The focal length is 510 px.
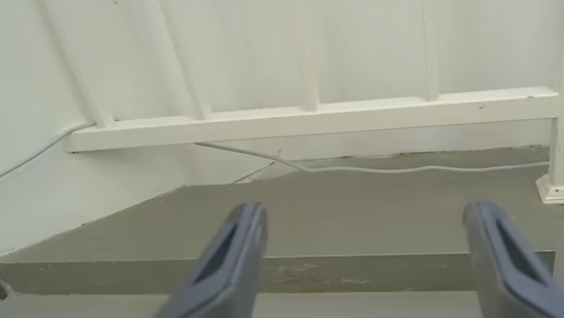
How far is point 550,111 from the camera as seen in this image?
0.684 metres

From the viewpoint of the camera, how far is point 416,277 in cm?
72.2

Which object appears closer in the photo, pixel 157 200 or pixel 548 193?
pixel 548 193

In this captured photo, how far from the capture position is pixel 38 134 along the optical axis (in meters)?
0.916

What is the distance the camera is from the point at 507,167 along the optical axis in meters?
0.853

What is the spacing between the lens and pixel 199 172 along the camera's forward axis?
3.514ft

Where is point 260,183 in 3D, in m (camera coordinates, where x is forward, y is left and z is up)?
(1.012, 0.038, -0.049)

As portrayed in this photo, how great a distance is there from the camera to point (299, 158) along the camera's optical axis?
1.044 meters

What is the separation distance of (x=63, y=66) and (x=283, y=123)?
394 mm

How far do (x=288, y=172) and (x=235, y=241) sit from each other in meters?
0.930

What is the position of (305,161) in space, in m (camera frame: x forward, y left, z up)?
(1.042, -0.051, -0.006)

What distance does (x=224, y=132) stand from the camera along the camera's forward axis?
848 millimetres

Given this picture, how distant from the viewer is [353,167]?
0.912 metres

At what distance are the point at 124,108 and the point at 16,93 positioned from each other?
0.170m

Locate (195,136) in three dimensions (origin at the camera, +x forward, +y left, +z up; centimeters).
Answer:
(86.7, 14.1, 3.6)

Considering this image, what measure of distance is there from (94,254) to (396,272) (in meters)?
0.515

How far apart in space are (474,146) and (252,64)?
1.514 feet

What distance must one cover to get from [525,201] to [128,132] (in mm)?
669

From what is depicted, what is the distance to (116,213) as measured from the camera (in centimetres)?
102.2
